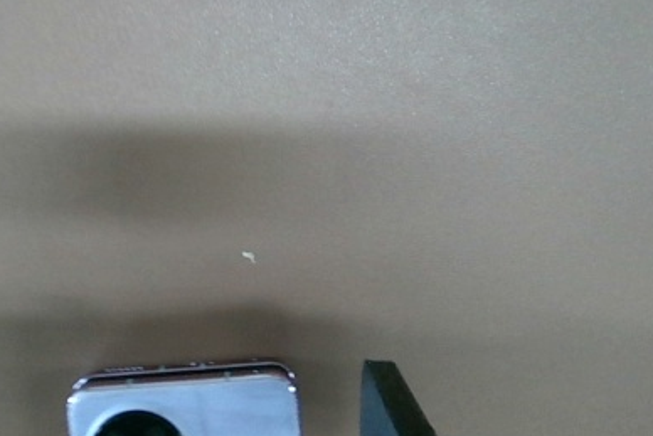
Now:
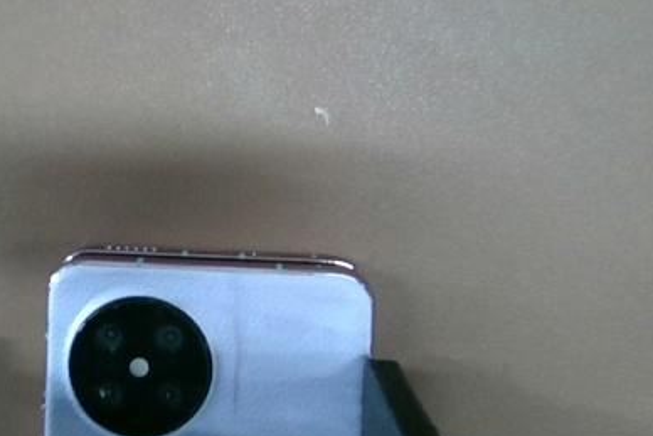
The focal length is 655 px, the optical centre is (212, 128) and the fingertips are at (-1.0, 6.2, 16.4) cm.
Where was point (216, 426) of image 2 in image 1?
out of view
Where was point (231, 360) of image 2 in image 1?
out of view
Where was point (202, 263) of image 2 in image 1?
[173, 378]
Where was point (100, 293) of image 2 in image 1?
[104, 410]
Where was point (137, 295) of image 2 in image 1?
[130, 409]
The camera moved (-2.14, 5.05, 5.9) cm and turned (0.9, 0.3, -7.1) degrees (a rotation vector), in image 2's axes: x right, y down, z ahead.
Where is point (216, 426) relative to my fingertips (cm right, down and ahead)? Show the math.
In image 1: out of view, so can't triangulate
Depth: about 14.5 cm
Right of the camera = (x - centre x) * depth / focal length = (216 - 212) * 14.5 / 655 = 0.1 cm
Down from the camera = (y - centre y) * depth / focal length = (426 - 128) * 14.5 / 655 = 6.6 cm
From the fingertips = (right, down, depth) - fingertips = (0.1, 6.6, 14.5) - (-1.0, 6.2, 16.4) = (1.1, 0.4, -1.9) cm
Between the fingers? yes
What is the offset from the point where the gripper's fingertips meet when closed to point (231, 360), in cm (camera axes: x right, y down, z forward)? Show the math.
In image 1: out of view, so can't triangulate
Depth: about 14.5 cm
Right of the camera = (x - centre x) * depth / focal length = (231 - 212) * 14.5 / 655 = 0.4 cm
Down from the camera = (y - centre y) * depth / focal length = (360 - 128) * 14.5 / 655 = 5.1 cm
From the fingertips = (right, down, depth) - fingertips = (0.4, 5.1, 14.5) - (-1.0, 6.2, 16.4) = (1.4, -1.1, -1.9) cm
Between the fingers? maybe
